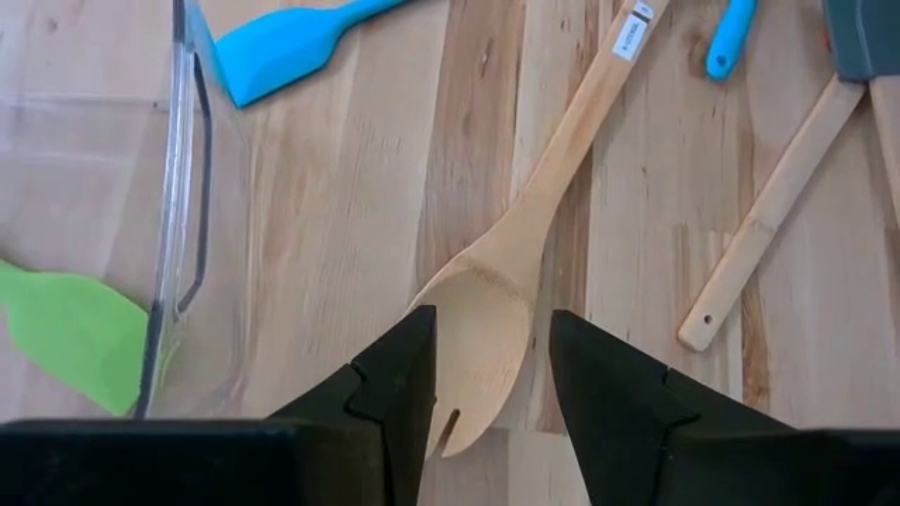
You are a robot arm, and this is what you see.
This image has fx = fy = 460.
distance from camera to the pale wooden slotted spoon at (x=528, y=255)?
Estimated at 8.9 inches.
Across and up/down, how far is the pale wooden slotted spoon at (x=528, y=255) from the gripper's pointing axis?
Move the gripper 1.0 inches to the right and 0.8 inches down.
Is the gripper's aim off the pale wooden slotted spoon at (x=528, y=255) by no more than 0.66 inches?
no
